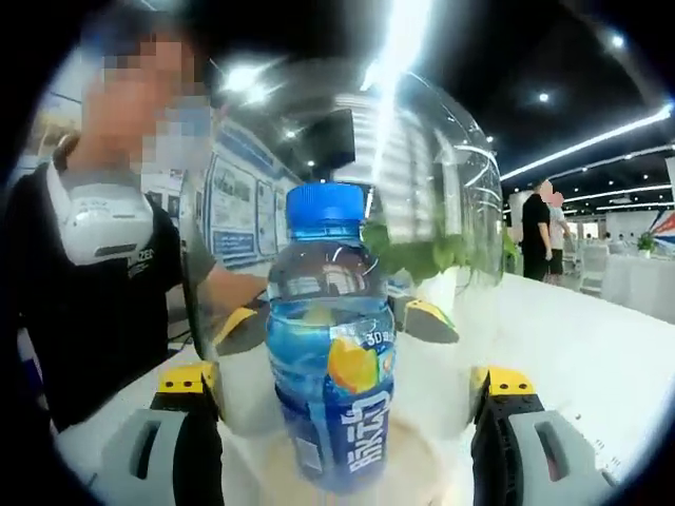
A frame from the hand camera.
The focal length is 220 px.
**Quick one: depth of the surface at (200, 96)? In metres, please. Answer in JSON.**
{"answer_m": 1.47}

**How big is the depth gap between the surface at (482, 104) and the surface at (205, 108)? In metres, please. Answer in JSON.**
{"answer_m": 0.45}

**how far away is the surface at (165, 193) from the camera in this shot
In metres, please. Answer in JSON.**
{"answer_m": 1.29}

